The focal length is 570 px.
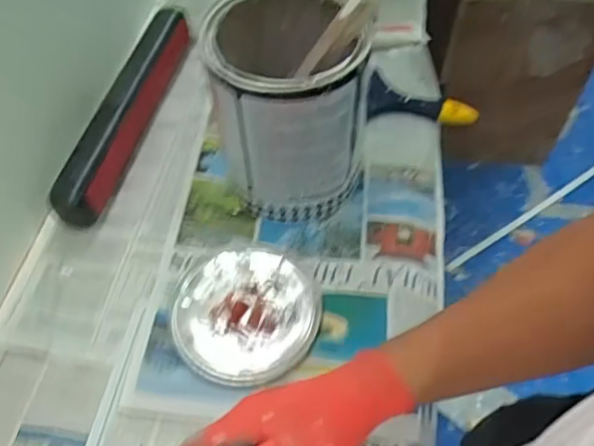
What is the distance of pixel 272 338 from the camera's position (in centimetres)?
57.7

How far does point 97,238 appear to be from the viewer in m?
0.657

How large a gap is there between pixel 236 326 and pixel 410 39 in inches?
20.00

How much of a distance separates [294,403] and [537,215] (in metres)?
1.552

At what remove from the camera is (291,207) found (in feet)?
2.105

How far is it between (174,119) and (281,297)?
29.5cm

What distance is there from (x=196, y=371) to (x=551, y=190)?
1.583m

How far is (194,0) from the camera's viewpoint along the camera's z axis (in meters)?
0.986

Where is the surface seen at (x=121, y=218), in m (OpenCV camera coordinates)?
(-0.203, -0.005, 0.666)

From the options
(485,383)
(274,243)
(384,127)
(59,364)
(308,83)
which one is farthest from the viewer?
(384,127)

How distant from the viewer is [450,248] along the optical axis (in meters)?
1.690

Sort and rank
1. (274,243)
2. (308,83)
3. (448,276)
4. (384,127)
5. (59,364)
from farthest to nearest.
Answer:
(448,276)
(384,127)
(274,243)
(59,364)
(308,83)

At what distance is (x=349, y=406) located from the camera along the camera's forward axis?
40.6 cm

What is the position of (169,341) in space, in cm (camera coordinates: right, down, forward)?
(-12.8, 11.8, 57.6)

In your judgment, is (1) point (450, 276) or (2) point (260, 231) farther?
(1) point (450, 276)

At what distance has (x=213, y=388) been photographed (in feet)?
1.807

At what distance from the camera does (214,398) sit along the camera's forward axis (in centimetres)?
54.6

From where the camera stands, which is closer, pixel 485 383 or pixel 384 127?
pixel 485 383

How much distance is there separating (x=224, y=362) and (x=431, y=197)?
315mm

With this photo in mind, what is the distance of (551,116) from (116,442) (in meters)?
1.571

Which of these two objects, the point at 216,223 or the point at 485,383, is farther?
the point at 216,223

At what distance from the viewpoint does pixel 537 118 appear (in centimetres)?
169.0

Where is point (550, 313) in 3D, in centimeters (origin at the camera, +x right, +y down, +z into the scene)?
(17.3, 6.2, 39.3)
